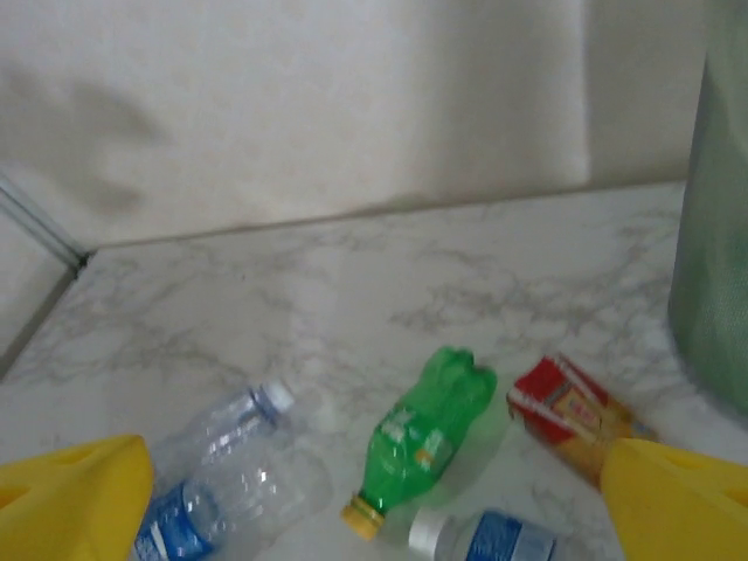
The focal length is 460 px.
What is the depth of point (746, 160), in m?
0.209
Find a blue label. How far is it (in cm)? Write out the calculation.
Position in the image: (503, 538)
Opposite edges: (473, 535), (553, 535)
Apparent span = 553 - 473 = 80 px
Actual span ~ 5.0 cm
Distance from the camera = focal length * actual span / apparent span = 460 * 5.0 / 80 = 28.8 cm
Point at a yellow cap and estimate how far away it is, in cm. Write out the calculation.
Position in the image: (359, 514)
Opposite edges: (347, 505), (377, 531)
Apparent span = sqrt((377 - 347)**2 + (531 - 505)**2) = 40 px
Actual span ~ 2.8 cm
Distance from the camera = focal length * actual span / apparent span = 460 * 2.8 / 40 = 32.2 cm
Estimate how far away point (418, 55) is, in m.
0.446
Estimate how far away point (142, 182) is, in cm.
64.9
